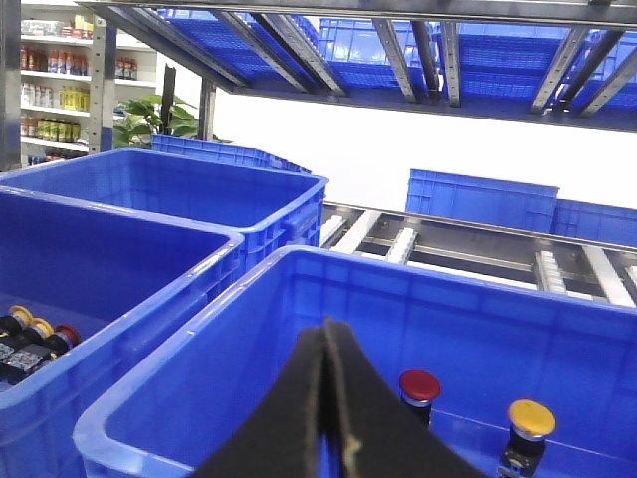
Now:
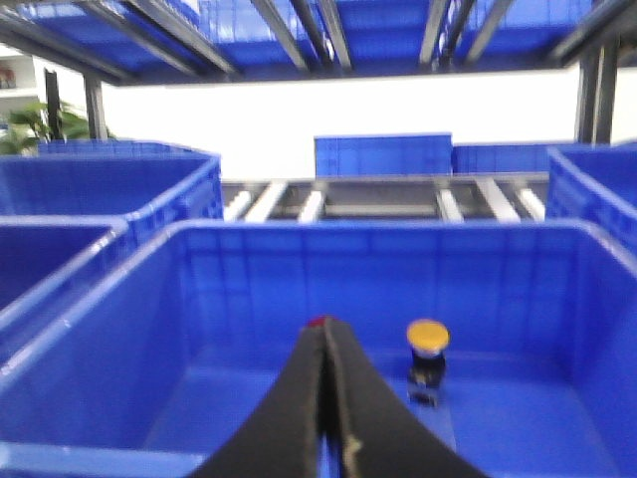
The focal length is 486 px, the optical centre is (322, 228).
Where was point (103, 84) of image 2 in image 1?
[218, 86]
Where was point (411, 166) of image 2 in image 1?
[509, 216]
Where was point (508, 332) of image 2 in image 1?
[615, 427]
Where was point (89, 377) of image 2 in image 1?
[198, 388]
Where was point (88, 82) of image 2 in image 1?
[205, 83]
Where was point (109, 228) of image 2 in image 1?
[228, 240]
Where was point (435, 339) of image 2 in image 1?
[539, 424]
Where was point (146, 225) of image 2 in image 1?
[257, 240]
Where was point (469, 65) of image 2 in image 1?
[584, 118]
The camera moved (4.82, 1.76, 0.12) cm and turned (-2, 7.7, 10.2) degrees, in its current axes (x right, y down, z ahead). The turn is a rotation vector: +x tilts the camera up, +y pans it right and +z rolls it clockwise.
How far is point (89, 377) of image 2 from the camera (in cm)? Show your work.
Same point in image 1: (198, 388)
Lens distortion: small
With the camera's turn undone = (198, 388) rotated by (2, -7.7, -10.2) degrees = (158, 401)
Parallax in x = 158 − 89 = 69 px
Pixels from centre = 158 − 322 = -164 px
Depth = (focal length × move right − pixels from centre × move ahead) / parallax = (486 × 4.82 − (-164) × 0.12) / 69 = (2342.52 − (-19.68)) / 69 = 2362.2 / 69 = 34.2 cm
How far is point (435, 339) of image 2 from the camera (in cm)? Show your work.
Same point in image 1: (539, 424)
Lens distortion: small
With the camera's turn undone = (539, 424) rotated by (2, -7.7, -10.2) degrees = (490, 362)
Parallax in x = 490 − 435 = 55 px
Pixels from centre = 490 − 322 = 168 px
Depth = (focal length × move right − pixels from centre × move ahead) / parallax = (486 × 4.82 − 168 × 0.12) / 55 = (2342.52 − 20.16) / 55 = 2322.36 / 55 = 42.2 cm
